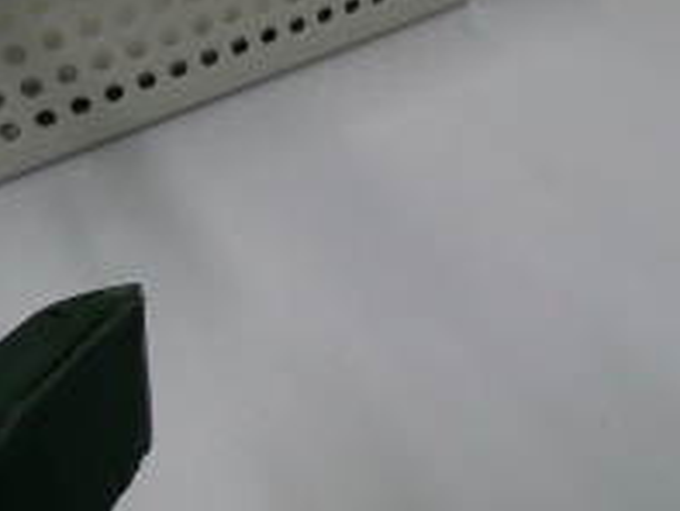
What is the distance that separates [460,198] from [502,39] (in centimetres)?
12.0

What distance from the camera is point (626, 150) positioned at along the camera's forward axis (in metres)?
0.307

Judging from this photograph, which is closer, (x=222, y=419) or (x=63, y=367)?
(x=63, y=367)

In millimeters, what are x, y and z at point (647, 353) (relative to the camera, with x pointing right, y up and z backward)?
(100, -32, -237)

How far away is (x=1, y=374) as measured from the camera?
71 mm

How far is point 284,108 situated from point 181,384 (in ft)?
0.498

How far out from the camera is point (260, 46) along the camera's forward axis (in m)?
0.352

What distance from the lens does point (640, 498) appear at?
20.5cm

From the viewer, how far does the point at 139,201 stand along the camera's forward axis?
316mm

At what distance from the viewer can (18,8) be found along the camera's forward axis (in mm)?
288

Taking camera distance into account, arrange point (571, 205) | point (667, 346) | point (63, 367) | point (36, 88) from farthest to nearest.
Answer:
1. point (36, 88)
2. point (571, 205)
3. point (667, 346)
4. point (63, 367)

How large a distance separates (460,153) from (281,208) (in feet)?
0.261

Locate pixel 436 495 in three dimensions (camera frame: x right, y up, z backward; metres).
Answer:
(0.028, -0.069, -0.213)

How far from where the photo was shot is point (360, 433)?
0.230 metres

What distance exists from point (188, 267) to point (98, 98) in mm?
94

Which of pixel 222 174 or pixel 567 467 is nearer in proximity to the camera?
pixel 567 467

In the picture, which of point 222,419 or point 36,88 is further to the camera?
point 36,88

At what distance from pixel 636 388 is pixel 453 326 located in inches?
2.45

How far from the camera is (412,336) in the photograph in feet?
0.831

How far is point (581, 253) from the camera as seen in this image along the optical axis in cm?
27.0

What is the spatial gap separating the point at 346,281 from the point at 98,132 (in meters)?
0.141

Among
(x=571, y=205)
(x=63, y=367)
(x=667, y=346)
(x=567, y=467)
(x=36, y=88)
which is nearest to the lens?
(x=63, y=367)

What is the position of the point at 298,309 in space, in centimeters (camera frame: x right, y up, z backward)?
(-1.4, -1.9, -26.8)
